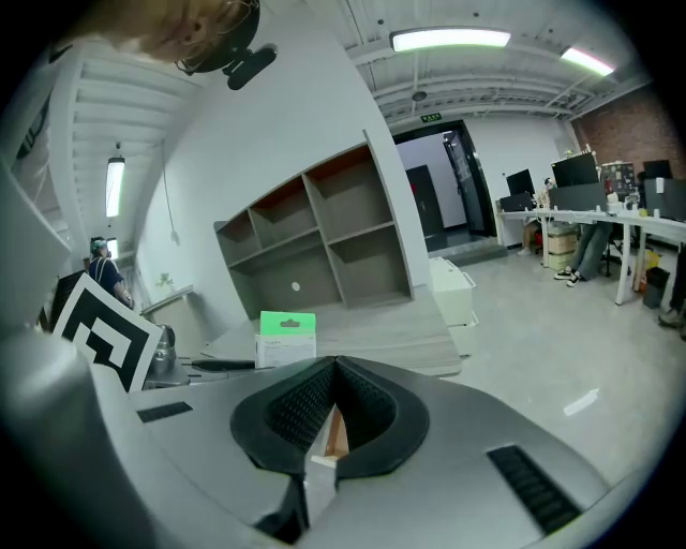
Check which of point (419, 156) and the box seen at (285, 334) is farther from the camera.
Point (419, 156)
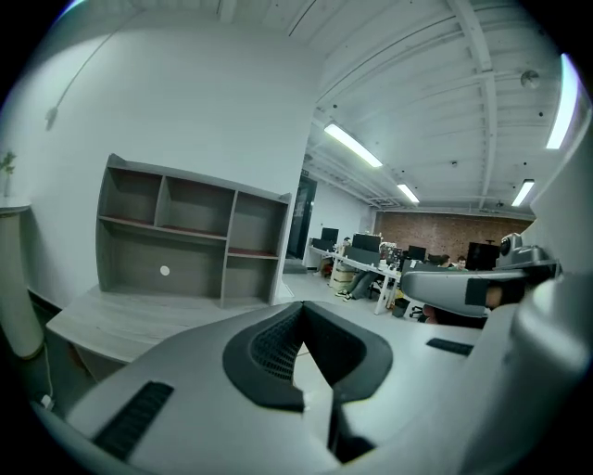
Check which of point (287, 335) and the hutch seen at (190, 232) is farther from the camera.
The hutch seen at (190, 232)
